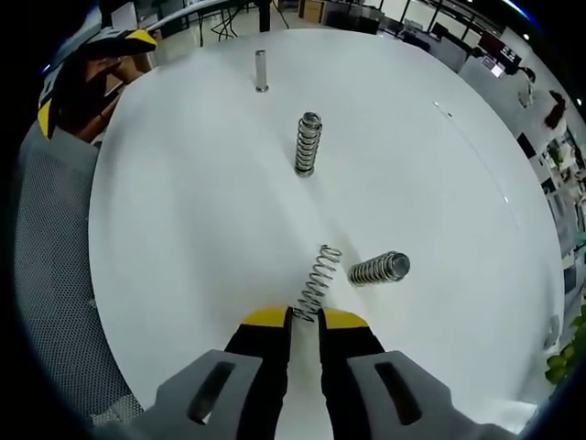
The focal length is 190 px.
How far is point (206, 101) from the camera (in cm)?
19.2
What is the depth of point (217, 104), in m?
0.189
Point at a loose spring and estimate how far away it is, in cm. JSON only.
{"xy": [318, 280], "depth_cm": 13.1}
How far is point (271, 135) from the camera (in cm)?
17.3
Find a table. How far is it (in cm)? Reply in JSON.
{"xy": [184, 230], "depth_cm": 13.5}
